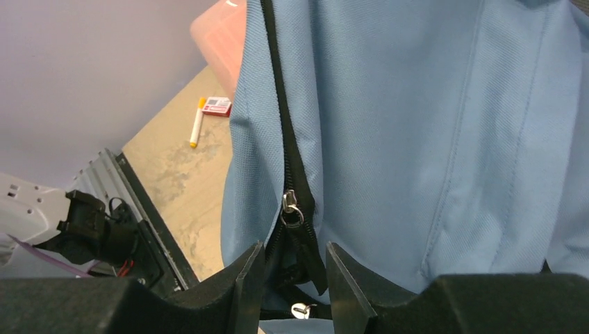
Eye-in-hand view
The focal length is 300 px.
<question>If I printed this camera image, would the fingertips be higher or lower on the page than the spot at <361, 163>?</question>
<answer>lower</answer>
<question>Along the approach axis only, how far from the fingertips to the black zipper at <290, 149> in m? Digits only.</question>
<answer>0.029</answer>
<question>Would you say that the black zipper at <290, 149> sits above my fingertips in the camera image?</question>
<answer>yes</answer>
